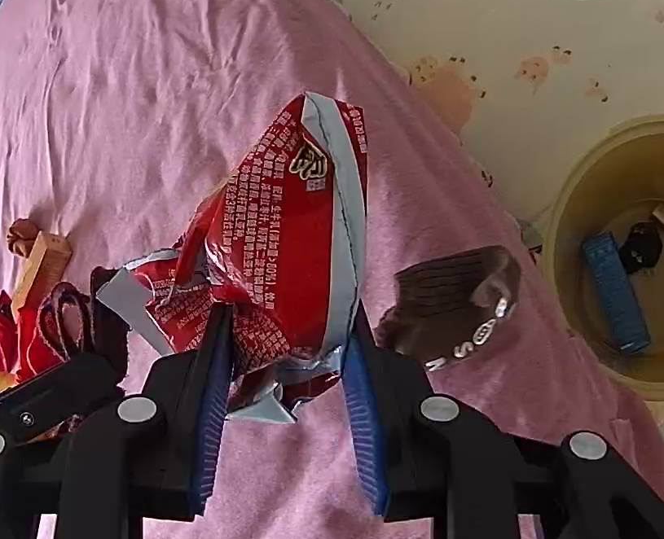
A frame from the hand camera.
Which of the spot at [595, 67] or the spot at [70, 207] is the shorter distance from the camera?
A) the spot at [595, 67]
B) the spot at [70, 207]
Answer:
B)
I'd like to know which is nearer the camera: the spot at [2, 362] or the spot at [371, 101].
A) the spot at [2, 362]
B) the spot at [371, 101]
Answer:
B)
Of the two, the spot at [558, 418] and the spot at [433, 429], which one is farther back?
A) the spot at [433, 429]
B) the spot at [558, 418]
Answer:
B)
Checking: how far is the spot at [229, 458] from my camera right now?
A) 27.9 in
B) 14.0 in
C) 110.3 in
D) 55.4 in
Answer:
B)
Roughly how far is the spot at [371, 101] from the spot at [70, 207] in the actual scene?
A) 15.7 in
B) 4.0 in
C) 7.9 in
Answer:
A)
Estimate the true distance between the spot at [595, 67] and the spot at [558, 418].
A) 16.0 in
B) 9.2 in
C) 5.3 in
D) 27.7 in
Answer:
D)
What distance separates the spot at [229, 458] from the spot at [2, 362]?
A) 32.2 in
B) 10.8 in
C) 18.7 in
Answer:
C)
